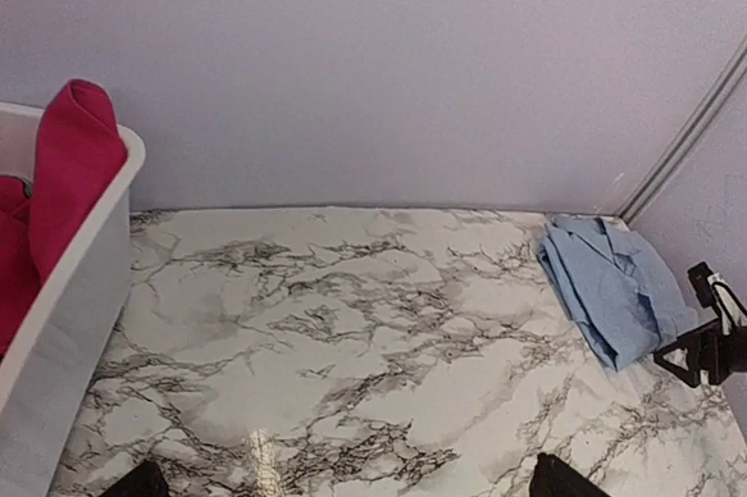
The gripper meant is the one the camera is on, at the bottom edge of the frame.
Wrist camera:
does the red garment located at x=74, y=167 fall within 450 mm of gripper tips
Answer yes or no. yes
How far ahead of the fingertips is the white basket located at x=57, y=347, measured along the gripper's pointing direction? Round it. Something like 11 cm.
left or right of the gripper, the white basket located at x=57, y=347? My answer: left.
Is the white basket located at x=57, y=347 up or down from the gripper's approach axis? Shift down.
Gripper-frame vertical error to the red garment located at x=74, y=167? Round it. It's 4 cm up.
